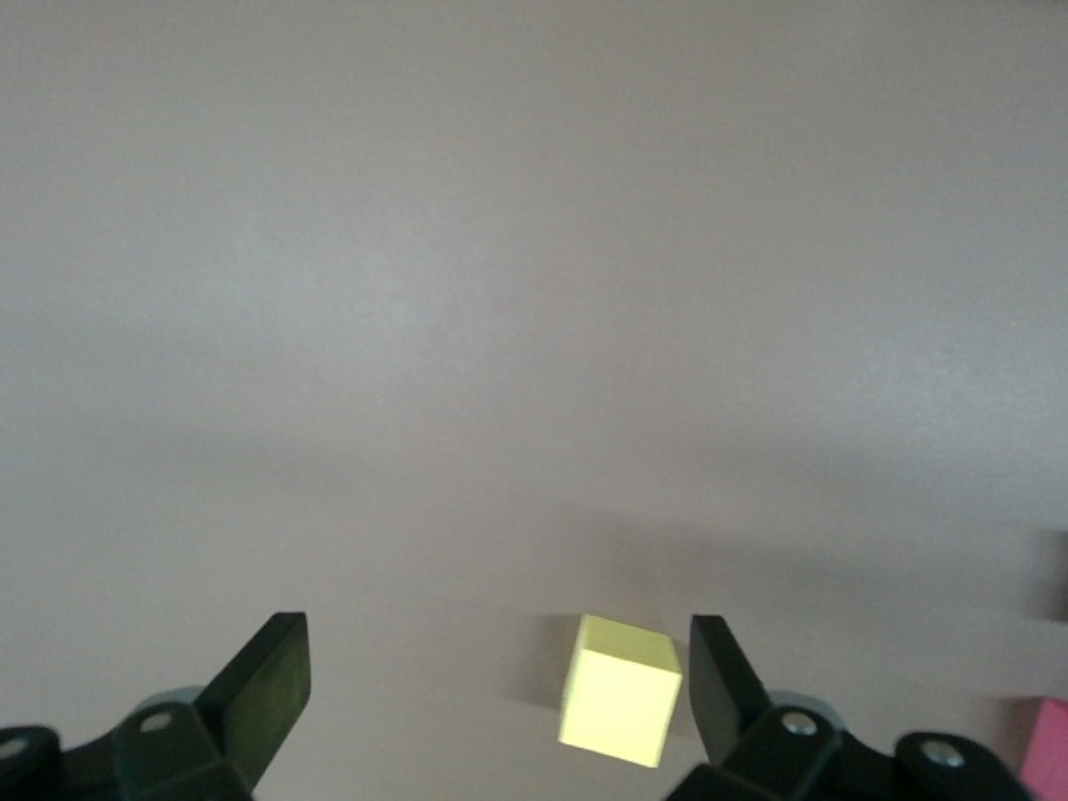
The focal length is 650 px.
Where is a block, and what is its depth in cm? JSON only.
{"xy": [624, 676], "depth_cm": 39.3}
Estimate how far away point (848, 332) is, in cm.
43.0
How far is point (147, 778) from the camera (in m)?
0.089
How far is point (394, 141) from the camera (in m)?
0.449
